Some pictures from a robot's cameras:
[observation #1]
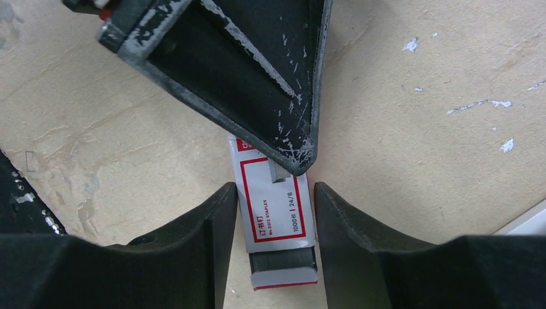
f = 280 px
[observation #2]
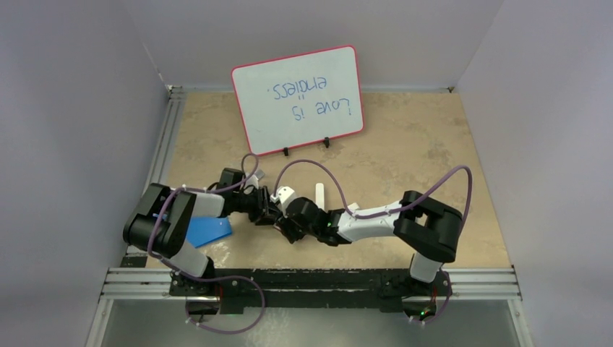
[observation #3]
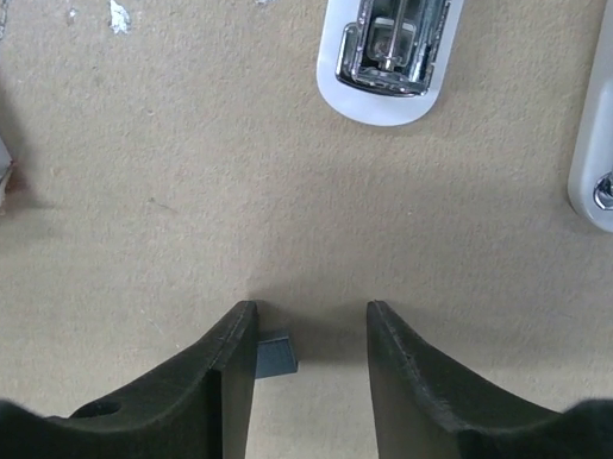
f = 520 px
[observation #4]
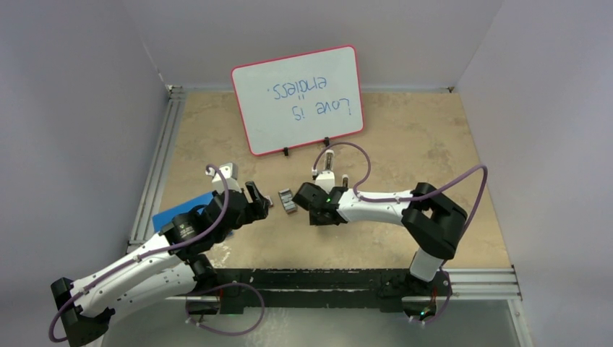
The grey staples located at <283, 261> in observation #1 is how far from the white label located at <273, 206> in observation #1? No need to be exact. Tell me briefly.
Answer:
Roughly 29 mm.
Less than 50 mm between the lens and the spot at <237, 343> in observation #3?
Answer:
no
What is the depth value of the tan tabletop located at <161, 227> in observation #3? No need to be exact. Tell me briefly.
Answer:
That's 144 mm.
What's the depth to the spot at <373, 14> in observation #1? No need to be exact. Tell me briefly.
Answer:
It's roughly 144 mm from the lens.
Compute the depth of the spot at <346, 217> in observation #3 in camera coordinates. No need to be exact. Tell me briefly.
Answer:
Approximately 142 mm.
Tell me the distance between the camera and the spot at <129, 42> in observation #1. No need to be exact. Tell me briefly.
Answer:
The spot at <129, 42> in observation #1 sits about 65 mm away.
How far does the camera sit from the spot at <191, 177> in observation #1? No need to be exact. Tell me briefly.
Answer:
Roughly 163 mm from the viewpoint.
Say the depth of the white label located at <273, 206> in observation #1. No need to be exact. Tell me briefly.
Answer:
Depth: 140 mm.
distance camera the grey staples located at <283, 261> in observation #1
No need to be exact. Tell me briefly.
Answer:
It's about 142 mm away.
